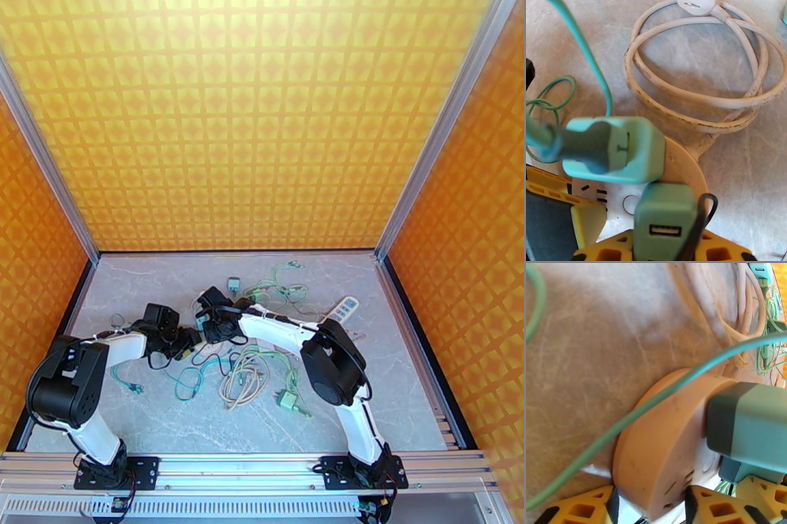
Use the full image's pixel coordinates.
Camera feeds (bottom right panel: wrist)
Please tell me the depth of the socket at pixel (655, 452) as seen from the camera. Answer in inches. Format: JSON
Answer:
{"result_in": 2.8}
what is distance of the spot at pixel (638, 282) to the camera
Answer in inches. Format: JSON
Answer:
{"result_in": 2.6}
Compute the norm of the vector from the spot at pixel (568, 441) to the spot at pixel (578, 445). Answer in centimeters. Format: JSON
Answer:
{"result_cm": 0.5}
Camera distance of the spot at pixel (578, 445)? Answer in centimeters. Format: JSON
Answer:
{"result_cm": 6.7}
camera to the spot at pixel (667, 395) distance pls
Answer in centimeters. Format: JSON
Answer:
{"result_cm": 8.0}
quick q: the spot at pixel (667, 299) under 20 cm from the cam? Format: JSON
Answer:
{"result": true}
